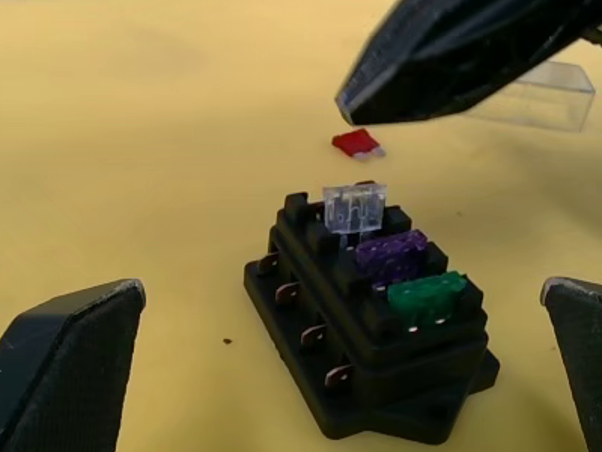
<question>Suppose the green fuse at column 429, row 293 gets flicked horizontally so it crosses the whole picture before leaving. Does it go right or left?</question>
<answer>left</answer>
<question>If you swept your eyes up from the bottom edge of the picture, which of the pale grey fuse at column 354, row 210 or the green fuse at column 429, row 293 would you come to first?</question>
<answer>the green fuse</answer>
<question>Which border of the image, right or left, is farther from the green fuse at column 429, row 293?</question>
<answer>left</answer>
